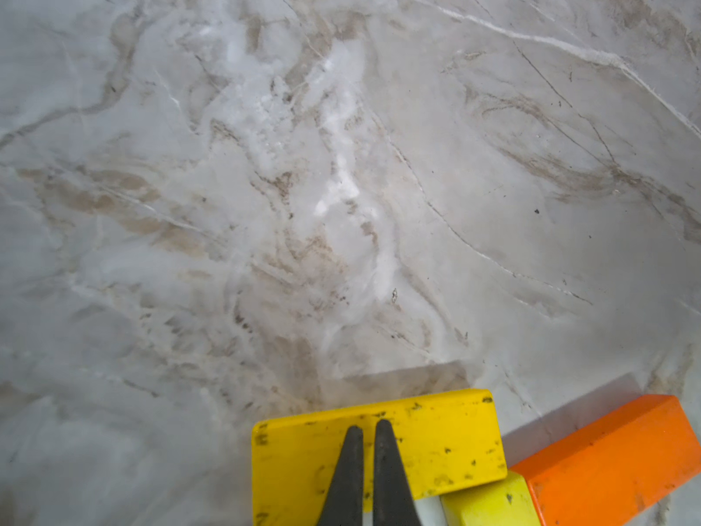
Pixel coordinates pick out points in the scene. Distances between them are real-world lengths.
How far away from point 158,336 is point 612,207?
244mm

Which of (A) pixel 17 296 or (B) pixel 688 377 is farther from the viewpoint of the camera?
(B) pixel 688 377

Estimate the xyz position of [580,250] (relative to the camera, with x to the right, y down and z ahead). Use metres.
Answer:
(0.127, -0.006, 0.160)

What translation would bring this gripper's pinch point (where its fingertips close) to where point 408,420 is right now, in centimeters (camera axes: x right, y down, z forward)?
(1.7, -0.5, 0.3)

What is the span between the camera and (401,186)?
14.9 centimetres

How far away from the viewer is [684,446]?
0.12 m

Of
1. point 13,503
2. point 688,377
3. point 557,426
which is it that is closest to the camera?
point 13,503

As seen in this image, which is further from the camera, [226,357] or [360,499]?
[226,357]

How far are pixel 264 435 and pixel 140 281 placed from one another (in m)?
0.07

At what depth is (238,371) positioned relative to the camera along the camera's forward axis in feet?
0.36

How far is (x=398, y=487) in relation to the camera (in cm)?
6.7

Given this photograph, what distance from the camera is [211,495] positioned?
9.7 centimetres

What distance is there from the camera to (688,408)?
144 mm

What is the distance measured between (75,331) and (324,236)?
0.09m

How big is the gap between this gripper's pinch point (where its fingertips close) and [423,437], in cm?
2.2

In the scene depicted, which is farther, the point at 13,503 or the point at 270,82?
the point at 270,82

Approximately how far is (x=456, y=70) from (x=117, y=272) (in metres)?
0.20

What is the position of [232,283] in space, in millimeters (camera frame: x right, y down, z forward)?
(-47, 8, 119)

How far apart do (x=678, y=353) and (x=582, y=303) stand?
6.2 centimetres

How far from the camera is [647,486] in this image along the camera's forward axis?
114 mm

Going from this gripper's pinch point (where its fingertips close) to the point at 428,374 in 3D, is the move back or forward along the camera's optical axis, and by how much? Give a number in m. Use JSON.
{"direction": "forward", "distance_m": 0.030}

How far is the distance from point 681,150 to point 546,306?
0.18 meters

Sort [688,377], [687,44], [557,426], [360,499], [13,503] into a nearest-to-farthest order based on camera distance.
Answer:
1. [360,499]
2. [13,503]
3. [557,426]
4. [688,377]
5. [687,44]

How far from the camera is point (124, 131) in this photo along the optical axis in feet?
0.42

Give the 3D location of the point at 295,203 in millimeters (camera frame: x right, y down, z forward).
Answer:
(-25, -25, 135)

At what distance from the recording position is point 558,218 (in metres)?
0.16

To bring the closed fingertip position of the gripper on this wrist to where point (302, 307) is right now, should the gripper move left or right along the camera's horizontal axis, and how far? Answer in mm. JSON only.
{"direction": "left", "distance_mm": 22}
